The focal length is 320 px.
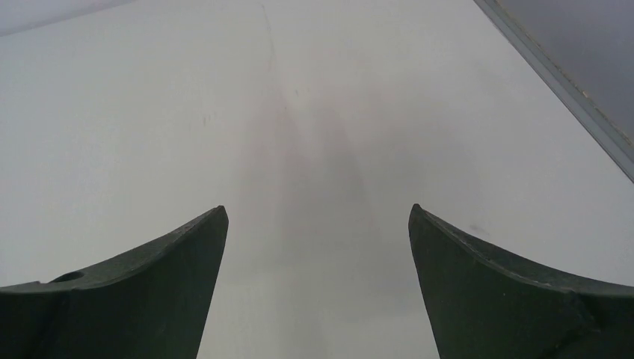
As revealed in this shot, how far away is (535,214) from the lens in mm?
223

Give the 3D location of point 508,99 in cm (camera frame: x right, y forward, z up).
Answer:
(16.3, 27.6, 7.0)

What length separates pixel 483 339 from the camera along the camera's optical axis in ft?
0.271

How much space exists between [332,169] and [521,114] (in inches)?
6.48

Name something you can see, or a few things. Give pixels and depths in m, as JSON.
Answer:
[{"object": "wall rail", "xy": [561, 82], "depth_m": 0.298}]

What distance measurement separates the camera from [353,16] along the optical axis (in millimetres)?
363

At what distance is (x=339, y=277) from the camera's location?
0.219m

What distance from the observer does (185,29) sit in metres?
0.394

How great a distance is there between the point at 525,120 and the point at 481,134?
0.128 feet

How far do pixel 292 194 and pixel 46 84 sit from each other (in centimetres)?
34.3

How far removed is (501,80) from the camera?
0.944ft

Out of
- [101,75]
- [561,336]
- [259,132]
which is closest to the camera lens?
[561,336]

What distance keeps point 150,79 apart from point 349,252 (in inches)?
11.48

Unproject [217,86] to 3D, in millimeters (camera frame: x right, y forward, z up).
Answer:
(-105, 333, 97)

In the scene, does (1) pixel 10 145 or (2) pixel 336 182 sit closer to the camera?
(2) pixel 336 182

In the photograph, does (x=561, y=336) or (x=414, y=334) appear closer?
(x=561, y=336)

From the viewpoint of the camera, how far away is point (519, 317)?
68 millimetres

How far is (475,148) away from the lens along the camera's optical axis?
0.840 ft
